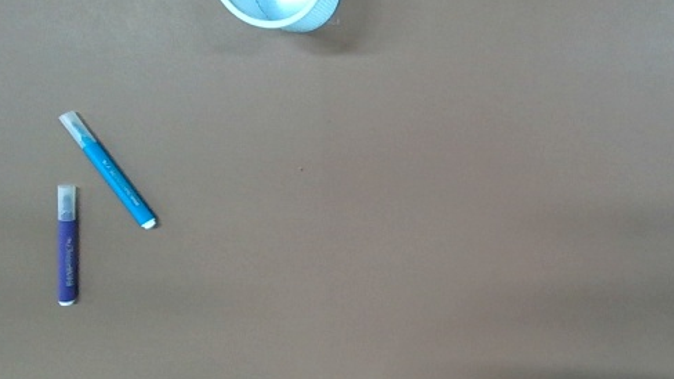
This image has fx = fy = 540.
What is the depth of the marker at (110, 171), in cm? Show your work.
Actual size ≈ 13.7 cm
Endpoints: (65, 112), (153, 228)
Apparent size = sqrt((153 - 65)^2 + (228 - 112)^2) = 146 px
Depth = focal length * actual size / apparent size = 540 * 13.7 / 146 = 50.7 cm
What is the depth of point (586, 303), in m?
0.579
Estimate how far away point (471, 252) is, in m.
0.562
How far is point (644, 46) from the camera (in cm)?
50.3
